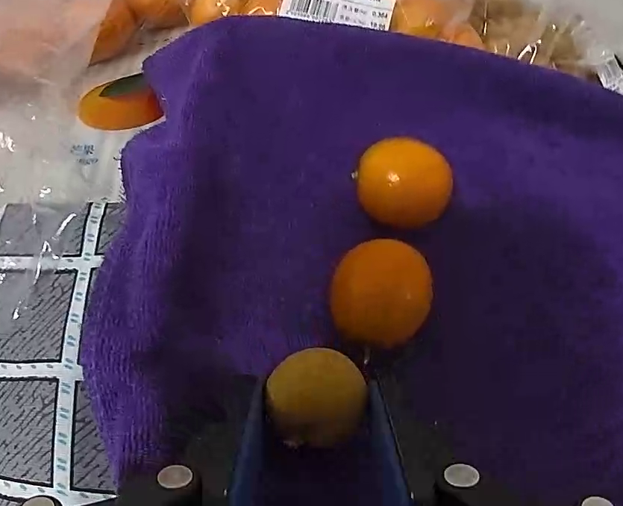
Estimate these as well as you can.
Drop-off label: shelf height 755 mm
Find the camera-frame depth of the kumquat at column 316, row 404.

10.8 cm.

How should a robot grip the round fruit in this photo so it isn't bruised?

Gently, with light pressure

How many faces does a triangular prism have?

A triangular prism has five faces.

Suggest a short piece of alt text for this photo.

Gripper holding fruit above a purple cloth

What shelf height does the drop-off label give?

The label gives a shelf height of 755 mm.

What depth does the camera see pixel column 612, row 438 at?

13.6 cm.

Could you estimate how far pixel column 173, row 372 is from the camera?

10.7 cm.

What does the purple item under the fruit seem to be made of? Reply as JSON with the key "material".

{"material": "fabric"}

